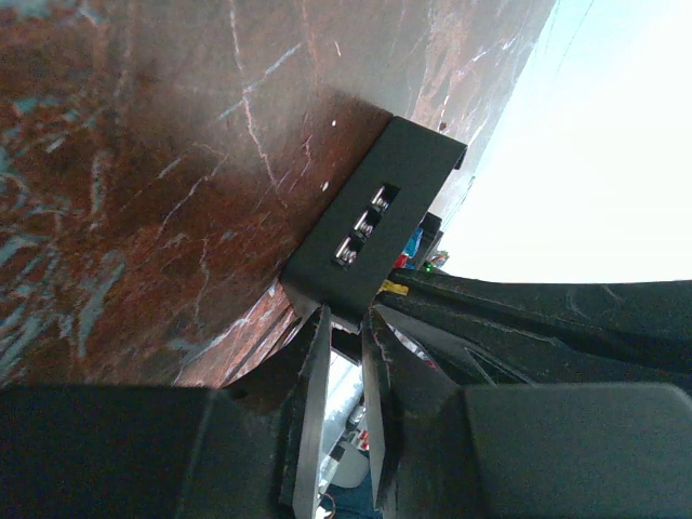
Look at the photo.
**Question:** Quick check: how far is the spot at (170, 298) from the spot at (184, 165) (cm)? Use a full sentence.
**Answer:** From the spot at (170, 298) to the spot at (184, 165) it is 3.3 centimetres.

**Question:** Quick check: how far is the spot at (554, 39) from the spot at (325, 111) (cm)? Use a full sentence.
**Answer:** From the spot at (554, 39) to the spot at (325, 111) it is 61.4 centimetres.

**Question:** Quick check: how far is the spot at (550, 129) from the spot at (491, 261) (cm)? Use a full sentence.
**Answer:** From the spot at (550, 129) to the spot at (491, 261) it is 27.3 centimetres.

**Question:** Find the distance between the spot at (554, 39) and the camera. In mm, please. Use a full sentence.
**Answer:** The spot at (554, 39) is at a depth of 586 millimetres.

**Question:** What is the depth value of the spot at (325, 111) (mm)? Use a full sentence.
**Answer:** The spot at (325, 111) appears at a camera distance of 119 millimetres.

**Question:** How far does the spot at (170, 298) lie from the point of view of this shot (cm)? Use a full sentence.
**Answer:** The range from the camera to the spot at (170, 298) is 9.6 centimetres.

